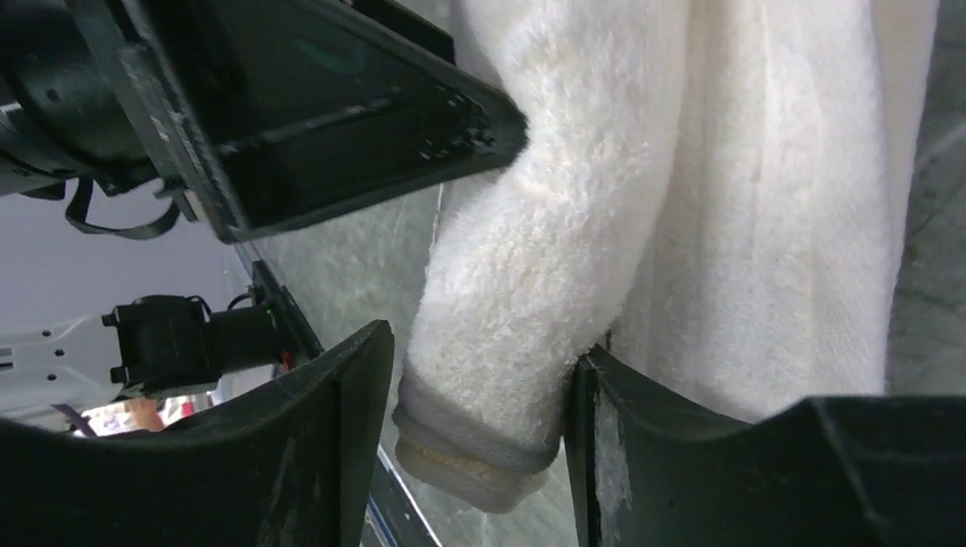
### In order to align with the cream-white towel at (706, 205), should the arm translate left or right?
Hmm, right.

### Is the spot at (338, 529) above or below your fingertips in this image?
The spot at (338, 529) appears below the fingertips in the image.

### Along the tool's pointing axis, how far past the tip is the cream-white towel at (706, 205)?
About 0.5 inches, forward only.

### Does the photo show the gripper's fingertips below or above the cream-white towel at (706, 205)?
The gripper's fingertips appear below the cream-white towel at (706, 205) in the photo.

